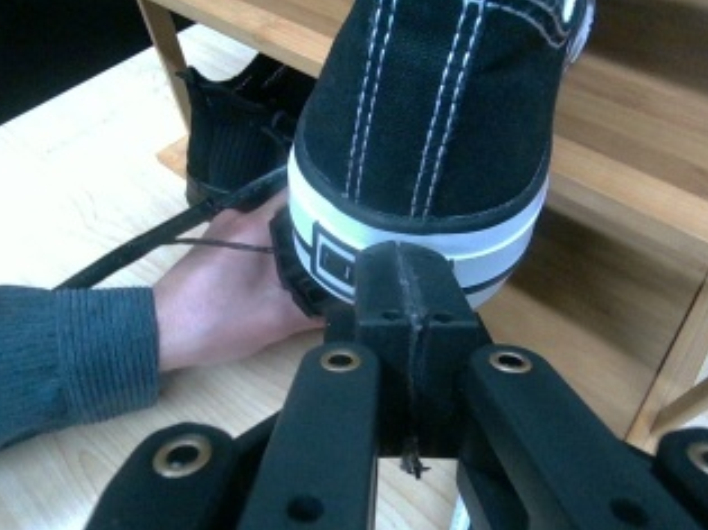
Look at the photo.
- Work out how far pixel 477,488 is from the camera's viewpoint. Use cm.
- approximately 7 cm
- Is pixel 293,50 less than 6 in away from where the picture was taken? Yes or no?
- no
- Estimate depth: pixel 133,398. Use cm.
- approximately 26 cm
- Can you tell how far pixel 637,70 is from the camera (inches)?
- approximately 9 in
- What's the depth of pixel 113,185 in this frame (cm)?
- approximately 45 cm
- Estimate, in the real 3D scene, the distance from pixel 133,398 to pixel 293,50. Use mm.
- approximately 201 mm
